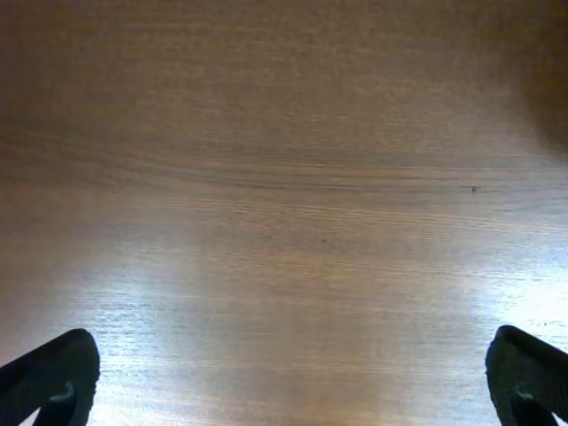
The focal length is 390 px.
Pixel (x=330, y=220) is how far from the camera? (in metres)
0.319 metres
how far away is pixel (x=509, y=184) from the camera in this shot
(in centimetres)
29.7 centimetres
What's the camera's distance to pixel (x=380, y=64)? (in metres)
0.277 metres
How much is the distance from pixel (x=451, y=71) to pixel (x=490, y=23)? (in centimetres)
4.0 centimetres
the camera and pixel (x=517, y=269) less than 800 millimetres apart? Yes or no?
yes
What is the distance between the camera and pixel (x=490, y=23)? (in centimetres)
26.2 centimetres
